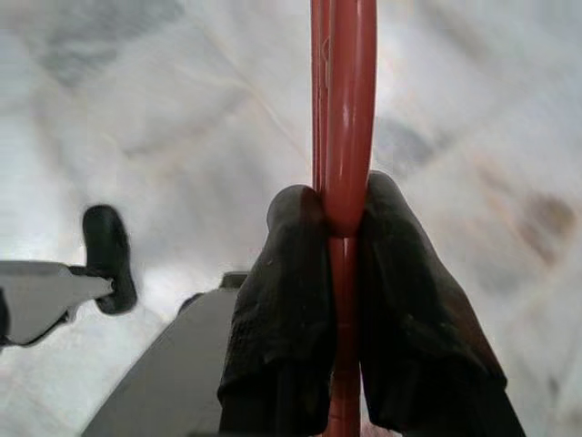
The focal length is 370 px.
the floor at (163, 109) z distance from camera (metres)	0.64
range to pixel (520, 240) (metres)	0.65
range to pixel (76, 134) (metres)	0.63
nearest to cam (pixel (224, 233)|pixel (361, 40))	pixel (361, 40)
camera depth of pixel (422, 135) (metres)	0.64
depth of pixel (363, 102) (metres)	0.07
